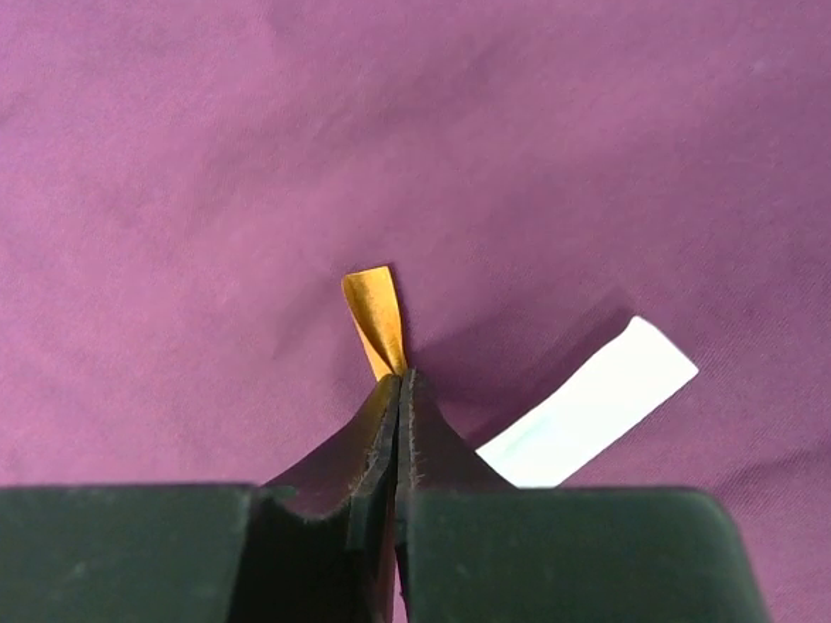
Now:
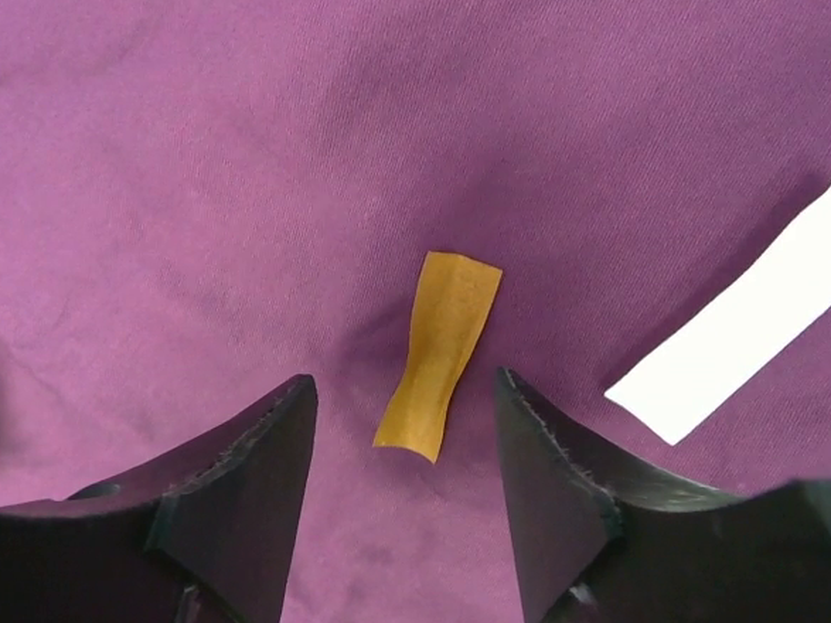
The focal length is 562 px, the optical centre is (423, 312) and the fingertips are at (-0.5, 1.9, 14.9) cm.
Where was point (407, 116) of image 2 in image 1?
[265, 213]
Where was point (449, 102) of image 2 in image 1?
[304, 205]
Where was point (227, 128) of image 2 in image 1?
[97, 204]
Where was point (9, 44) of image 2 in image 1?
out of view
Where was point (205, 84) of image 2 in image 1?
[76, 162]
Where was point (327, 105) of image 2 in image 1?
[189, 197]
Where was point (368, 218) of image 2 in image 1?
[227, 300]
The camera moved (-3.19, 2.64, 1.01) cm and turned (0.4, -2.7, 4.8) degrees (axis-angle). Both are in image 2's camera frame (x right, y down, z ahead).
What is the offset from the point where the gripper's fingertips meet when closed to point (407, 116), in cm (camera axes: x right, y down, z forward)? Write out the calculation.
In image 1: (265, 213)
Lens distortion: small
Without the rotation = (265, 213) rotated by (-0.4, 2.7, -4.8) degrees = (286, 231)
Shift in x = 286 - 407 = -121 px
Pixels from centre = 286 - 423 = -137 px
Depth = (focal length * move right - pixels from centre * move ahead) / shift = (562 * (-3.19) - (-137) * 1.01) / (-121) = (-1792.78 - (-138.37)) / (-121) = -1654.41 / (-121) = 13.7 cm
Right of the camera = (x - centre x) * depth / focal length = (407 - 423) * 13.7 / 562 = -0.4 cm
Down from the camera = (y - centre y) * depth / focal length = (116 - 312) * 13.7 / 562 = -4.8 cm
From the fingertips = (right, down, depth) - fingertips = (-0.4, -4.8, 13.7) - (-0.5, 1.9, 14.9) = (0.1, -6.7, -1.2) cm
Would closing now pinch that exact spot? no
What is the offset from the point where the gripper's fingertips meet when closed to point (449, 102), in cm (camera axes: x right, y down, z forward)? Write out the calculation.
In image 1: (304, 205)
Lens distortion: small
Without the rotation = (304, 205) rotated by (-0.4, 2.7, -4.8) degrees = (323, 219)
Shift in x = 323 - 449 = -126 px
Pixels from centre = 323 - 423 = -100 px
Depth = (focal length * move right - pixels from centre * move ahead) / shift = (562 * (-3.19) - (-100) * 1.01) / (-126) = (-1792.78 - (-101)) / (-126) = -1691.78 / (-126) = 13.4 cm
Right of the camera = (x - centre x) * depth / focal length = (449 - 423) * 13.4 / 562 = 0.6 cm
Down from the camera = (y - centre y) * depth / focal length = (102 - 312) * 13.4 / 562 = -5.0 cm
From the fingertips = (right, down, depth) - fingertips = (0.6, -5.0, 13.4) - (-0.5, 1.9, 14.9) = (1.1, -6.9, -1.5) cm
Would closing now pinch that exact spot? no
